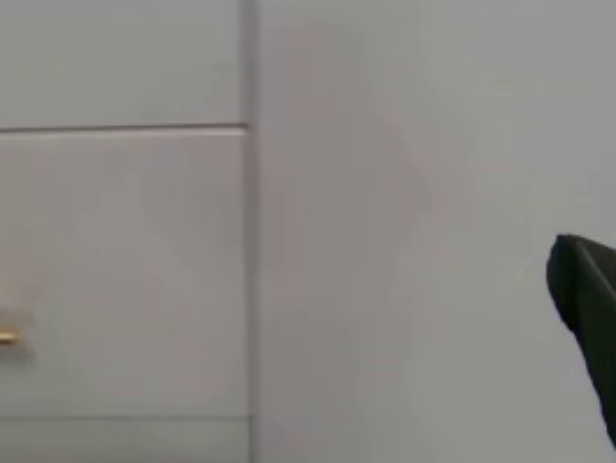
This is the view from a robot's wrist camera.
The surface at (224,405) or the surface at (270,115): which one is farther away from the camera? The surface at (224,405)
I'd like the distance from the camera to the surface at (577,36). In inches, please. Approximately 13.2 in
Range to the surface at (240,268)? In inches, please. Approximately 16.0 in
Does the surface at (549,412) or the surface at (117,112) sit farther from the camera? The surface at (549,412)
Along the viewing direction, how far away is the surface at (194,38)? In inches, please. Approximately 12.5 in
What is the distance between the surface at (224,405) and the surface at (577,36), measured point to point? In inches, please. Approximately 11.7 in
